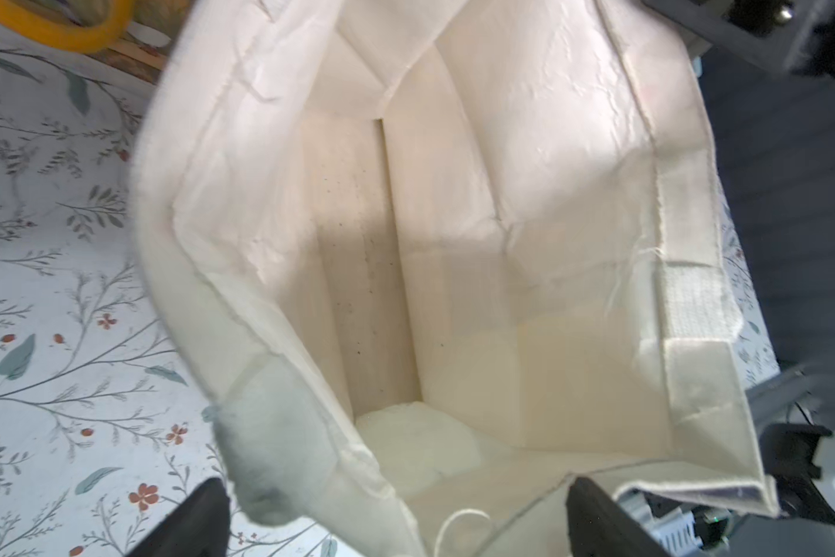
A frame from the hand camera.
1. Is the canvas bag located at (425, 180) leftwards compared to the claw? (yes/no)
No.
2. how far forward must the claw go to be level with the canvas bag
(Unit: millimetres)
319 mm.
